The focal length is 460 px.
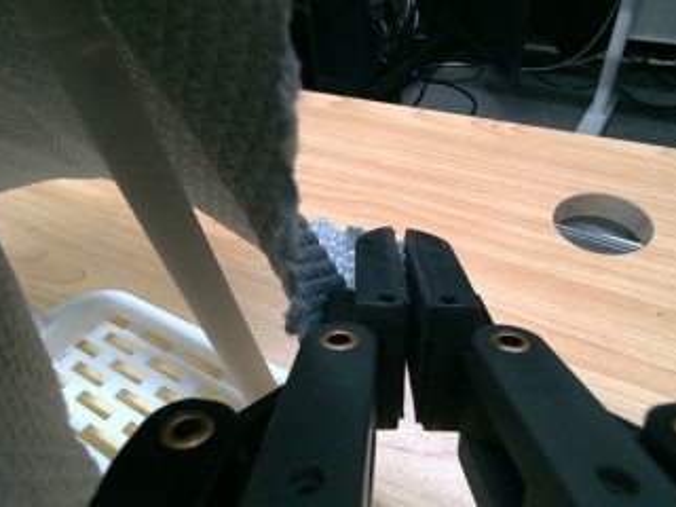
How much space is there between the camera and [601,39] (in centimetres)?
149.1

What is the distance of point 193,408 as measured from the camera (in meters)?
0.060

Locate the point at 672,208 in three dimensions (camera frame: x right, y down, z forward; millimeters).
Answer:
(184, -25, 242)

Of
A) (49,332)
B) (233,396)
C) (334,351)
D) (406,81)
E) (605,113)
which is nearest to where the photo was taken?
(334,351)

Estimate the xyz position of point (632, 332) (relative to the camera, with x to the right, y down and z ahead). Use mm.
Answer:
(130, 35, 195)

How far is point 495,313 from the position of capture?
0.214 metres

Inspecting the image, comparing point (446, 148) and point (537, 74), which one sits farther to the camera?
point (537, 74)

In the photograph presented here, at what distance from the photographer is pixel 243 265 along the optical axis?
10.44 inches

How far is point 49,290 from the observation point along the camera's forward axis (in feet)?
0.904

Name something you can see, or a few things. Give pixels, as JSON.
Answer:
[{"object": "bar", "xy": [176, 254]}, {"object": "towel", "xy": [231, 127]}]

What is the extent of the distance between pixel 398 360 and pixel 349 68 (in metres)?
1.530

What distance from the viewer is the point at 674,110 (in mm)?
1335

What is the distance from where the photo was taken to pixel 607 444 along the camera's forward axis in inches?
1.98

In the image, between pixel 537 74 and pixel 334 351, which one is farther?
pixel 537 74

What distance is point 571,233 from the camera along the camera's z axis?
0.806 ft

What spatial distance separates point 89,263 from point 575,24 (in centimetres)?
177.6

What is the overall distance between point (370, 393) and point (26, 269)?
1.000 ft
